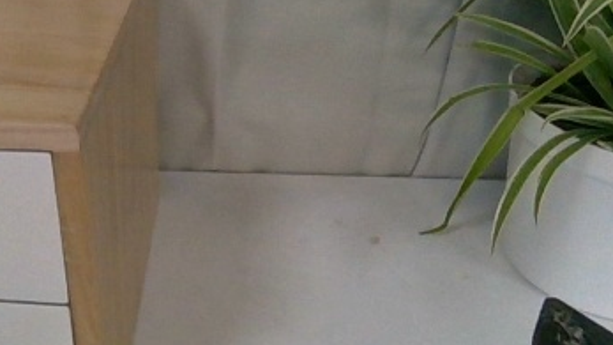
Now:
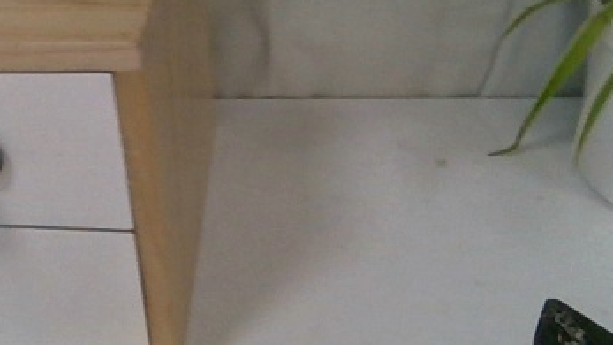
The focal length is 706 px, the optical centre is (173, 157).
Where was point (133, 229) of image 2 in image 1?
[68, 303]
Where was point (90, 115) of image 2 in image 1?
[30, 192]
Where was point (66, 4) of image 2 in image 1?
[11, 84]
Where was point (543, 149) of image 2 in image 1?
[470, 229]
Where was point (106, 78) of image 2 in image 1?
[46, 158]
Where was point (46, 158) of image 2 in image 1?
out of view
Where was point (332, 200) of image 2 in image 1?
[270, 275]
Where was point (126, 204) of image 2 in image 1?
[62, 278]
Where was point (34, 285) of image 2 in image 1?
out of view
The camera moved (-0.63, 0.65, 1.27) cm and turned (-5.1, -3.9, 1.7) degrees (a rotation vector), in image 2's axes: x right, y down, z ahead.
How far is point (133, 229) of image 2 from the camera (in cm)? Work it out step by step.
Same point in image 1: (68, 303)
Lens distortion: small
Without the rotation = (68, 303) rotated by (5.1, 3.9, -1.7) degrees = (121, 240)
Parallax in x = 121 - 133 = -12 px
Pixels from centre = 121 - 173 = -52 px
Depth = (focal length * move right - pixels from centre * move ahead) / parallax = (706 * (-0.63) - (-52) * 1.27) / (-12) = (-444.78 - (-66.04)) / (-12) = -378.74 / (-12) = 31.6 cm
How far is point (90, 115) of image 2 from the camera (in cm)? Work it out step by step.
Same point in image 1: (30, 192)
Lens distortion: small
Without the rotation = (30, 192) rotated by (5.1, 3.9, -1.7) degrees = (80, 133)
Parallax in y = 133 - 115 = 18 px
Pixels from centre = 133 - 157 = -24 px
Depth = (focal length * move down - pixels from centre * move ahead) / parallax = (706 * 0.65 - (-24) * 1.27) / 18 = (458.9 - (-30.48)) / 18 = 489.38 / 18 = 27.2 cm
